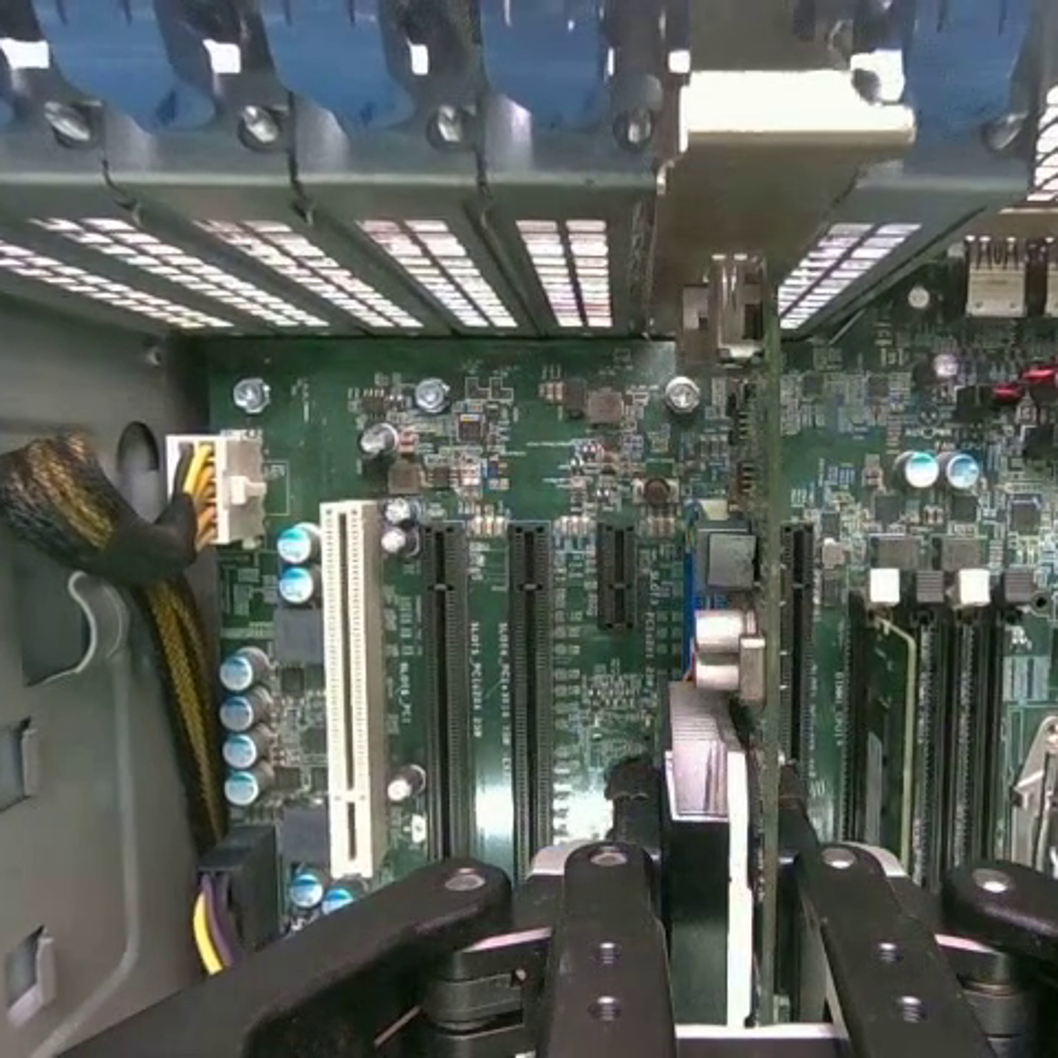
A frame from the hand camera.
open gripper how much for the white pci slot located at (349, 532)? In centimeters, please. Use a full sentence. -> A gripper closing on the white pci slot located at (349, 532) needs an opening of about 1.2 cm.
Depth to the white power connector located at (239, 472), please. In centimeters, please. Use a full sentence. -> Relative to the camera, the white power connector located at (239, 472) sits at a depth of 18.8 cm.
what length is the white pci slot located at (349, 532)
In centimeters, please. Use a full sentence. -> Tip to tip, the white pci slot located at (349, 532) measures about 8.6 cm.
